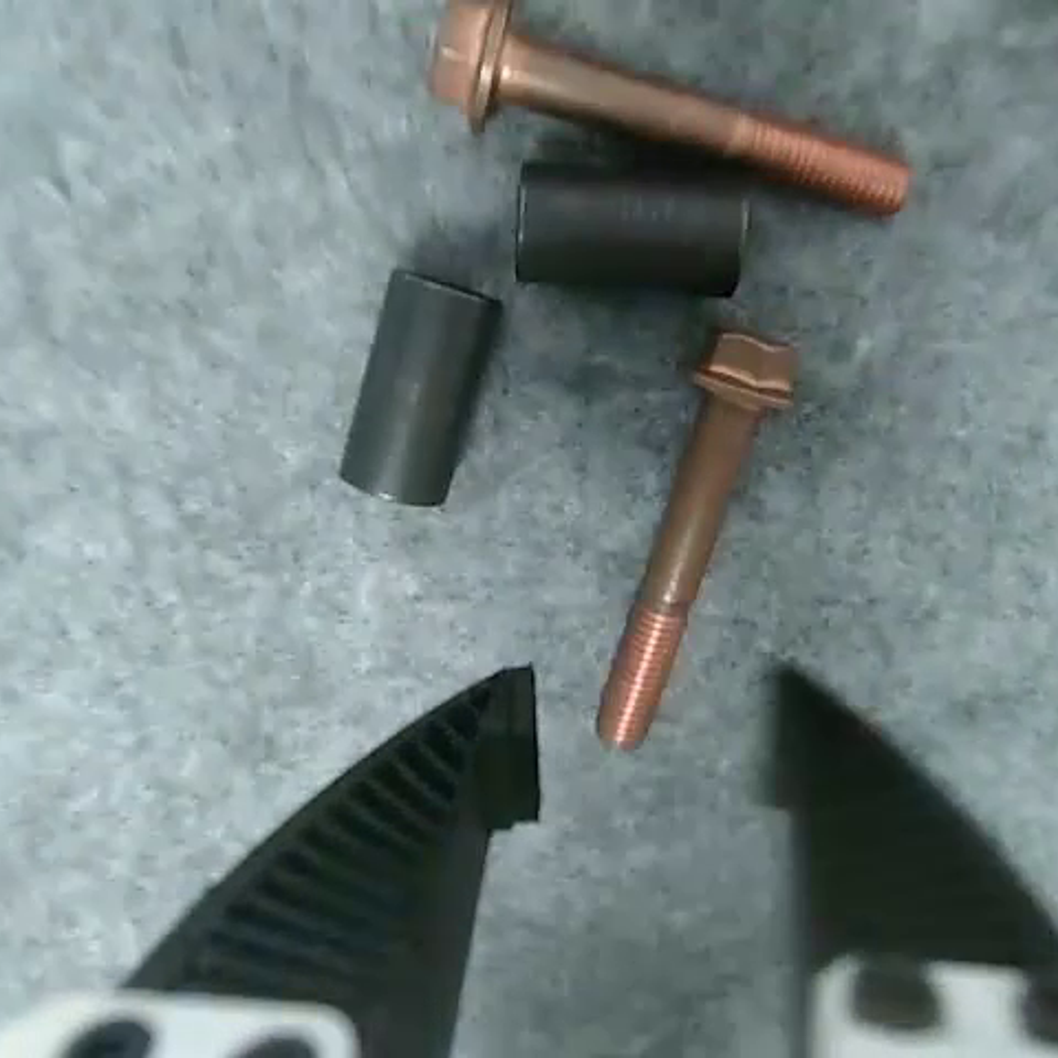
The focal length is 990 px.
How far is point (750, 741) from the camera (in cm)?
18.3
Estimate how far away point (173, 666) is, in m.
0.177
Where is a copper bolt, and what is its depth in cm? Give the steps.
Location: (693, 530)
Endpoints: (638, 742), (757, 338)
Apparent span = √((757 - 638)² + (742 - 338)²) = 421 px
True span ≈ 7.3 cm
Depth = focal length × true span / apparent span = 990 × 7.3 / 421 = 17.2 cm
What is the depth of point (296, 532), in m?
0.172
